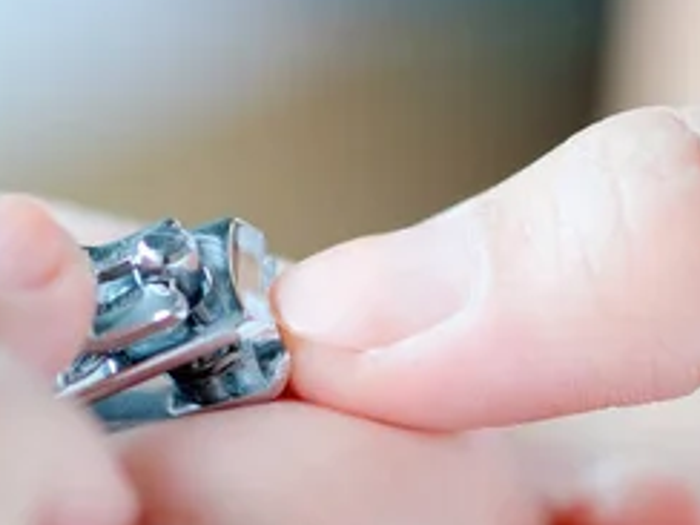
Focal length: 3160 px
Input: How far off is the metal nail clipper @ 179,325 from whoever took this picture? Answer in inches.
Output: The depth is 8.7 in.
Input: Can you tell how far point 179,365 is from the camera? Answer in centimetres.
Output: Roughly 22.3 cm.
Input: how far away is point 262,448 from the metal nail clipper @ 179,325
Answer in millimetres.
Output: Around 12 mm.
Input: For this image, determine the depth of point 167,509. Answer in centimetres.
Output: Maybe 20.6 cm.
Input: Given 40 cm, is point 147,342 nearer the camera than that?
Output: Yes.
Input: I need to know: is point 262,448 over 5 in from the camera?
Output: Yes.
